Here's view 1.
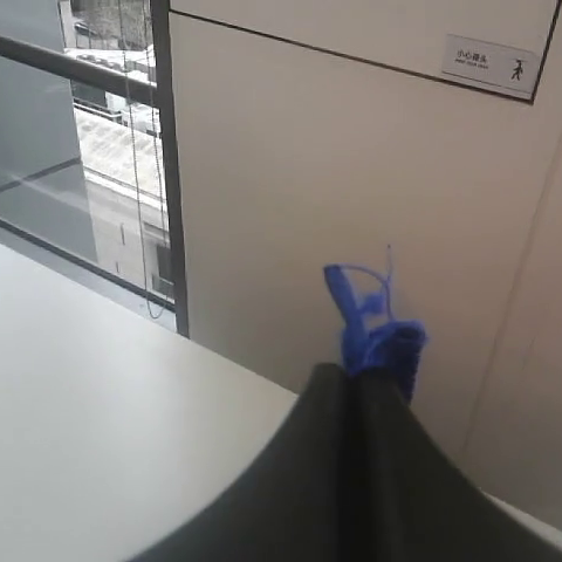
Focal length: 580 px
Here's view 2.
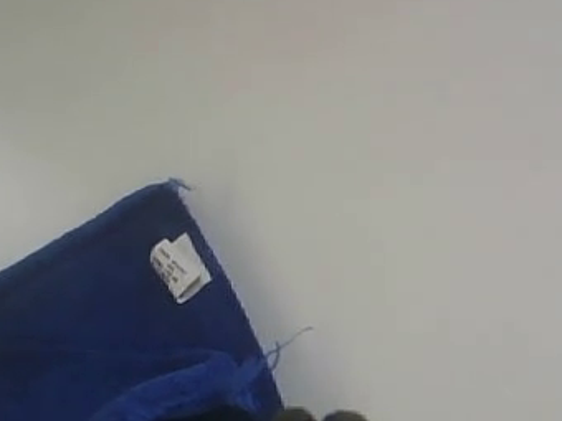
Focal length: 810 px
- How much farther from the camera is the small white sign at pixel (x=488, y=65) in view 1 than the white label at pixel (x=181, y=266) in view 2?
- 56.1 centimeters.
